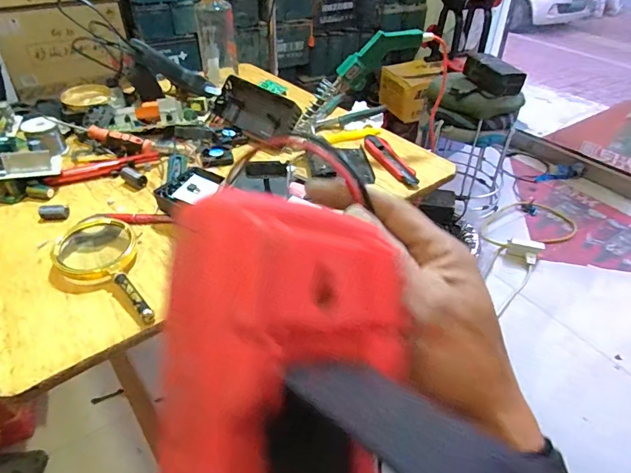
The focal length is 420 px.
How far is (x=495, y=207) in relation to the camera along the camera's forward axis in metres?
1.461

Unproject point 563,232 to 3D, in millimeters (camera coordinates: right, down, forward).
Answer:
(813, -13, 1385)

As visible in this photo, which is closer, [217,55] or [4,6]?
[217,55]

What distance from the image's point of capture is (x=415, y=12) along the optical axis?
5.659 ft

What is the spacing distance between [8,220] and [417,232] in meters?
0.574

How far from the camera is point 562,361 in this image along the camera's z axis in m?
1.128

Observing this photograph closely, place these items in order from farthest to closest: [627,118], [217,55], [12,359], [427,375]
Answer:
[627,118] → [217,55] → [12,359] → [427,375]

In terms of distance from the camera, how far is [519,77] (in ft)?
4.087

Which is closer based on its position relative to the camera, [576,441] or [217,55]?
[217,55]

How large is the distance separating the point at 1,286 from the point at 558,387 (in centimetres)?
124.3

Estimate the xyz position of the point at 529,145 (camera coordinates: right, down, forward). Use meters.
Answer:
(0.883, -0.376, 1.743)

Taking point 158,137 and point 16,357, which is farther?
point 158,137

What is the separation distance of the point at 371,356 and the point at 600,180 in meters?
1.766

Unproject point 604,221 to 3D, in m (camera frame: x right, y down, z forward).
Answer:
(1.001, -0.053, 1.463)

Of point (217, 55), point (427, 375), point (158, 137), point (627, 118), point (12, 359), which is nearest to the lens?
point (427, 375)

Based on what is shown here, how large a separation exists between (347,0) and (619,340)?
144.1cm

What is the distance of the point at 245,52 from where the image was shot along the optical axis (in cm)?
155.1

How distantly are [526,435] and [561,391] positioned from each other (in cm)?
111.2

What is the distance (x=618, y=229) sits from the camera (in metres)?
1.427

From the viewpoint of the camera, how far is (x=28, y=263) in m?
0.499

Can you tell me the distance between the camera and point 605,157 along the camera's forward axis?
1.547 m

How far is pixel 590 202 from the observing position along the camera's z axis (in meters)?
1.537

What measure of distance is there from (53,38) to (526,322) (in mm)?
1630
